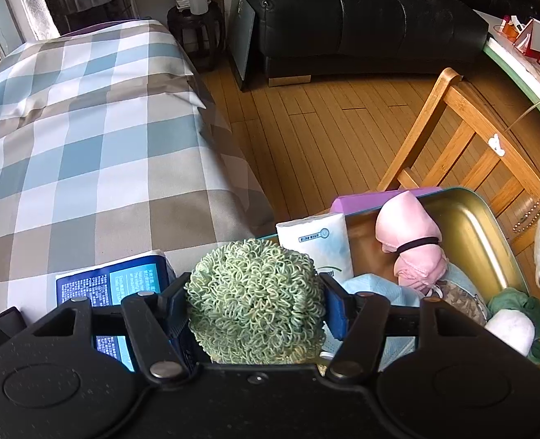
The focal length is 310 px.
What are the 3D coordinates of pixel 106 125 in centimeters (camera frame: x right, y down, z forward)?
(-21.6, -12.3, 35.2)

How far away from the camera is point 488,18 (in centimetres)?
102.1

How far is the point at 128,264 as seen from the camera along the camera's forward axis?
0.204 meters

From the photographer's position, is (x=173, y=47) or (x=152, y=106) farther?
(x=173, y=47)

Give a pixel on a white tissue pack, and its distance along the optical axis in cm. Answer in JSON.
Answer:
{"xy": [317, 244], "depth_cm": 22.2}

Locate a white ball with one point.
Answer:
(510, 330)

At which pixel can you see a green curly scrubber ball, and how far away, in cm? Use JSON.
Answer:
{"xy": [255, 301], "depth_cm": 11.2}

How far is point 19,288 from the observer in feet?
0.789

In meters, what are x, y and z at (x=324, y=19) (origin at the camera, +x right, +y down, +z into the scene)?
(0.164, -0.580, 0.752)

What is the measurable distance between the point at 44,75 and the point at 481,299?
2.437 ft

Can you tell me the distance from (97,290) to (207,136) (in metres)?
0.228

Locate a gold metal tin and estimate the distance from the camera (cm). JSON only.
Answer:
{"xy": [473, 227], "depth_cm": 28.1}

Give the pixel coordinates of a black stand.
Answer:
[5,322]

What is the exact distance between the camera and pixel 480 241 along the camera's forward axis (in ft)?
0.898

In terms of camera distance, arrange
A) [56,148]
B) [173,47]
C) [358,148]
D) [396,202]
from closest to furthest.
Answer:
[396,202] < [56,148] < [173,47] < [358,148]

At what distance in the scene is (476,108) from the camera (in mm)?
287

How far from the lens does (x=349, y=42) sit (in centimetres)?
83.2

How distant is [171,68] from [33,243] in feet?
1.092

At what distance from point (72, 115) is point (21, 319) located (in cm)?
28.8

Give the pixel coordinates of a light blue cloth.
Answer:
[384, 290]

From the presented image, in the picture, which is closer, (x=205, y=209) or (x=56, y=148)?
(x=205, y=209)

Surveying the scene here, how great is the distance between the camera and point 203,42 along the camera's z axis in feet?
3.134

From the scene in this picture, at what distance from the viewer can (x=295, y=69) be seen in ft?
3.047
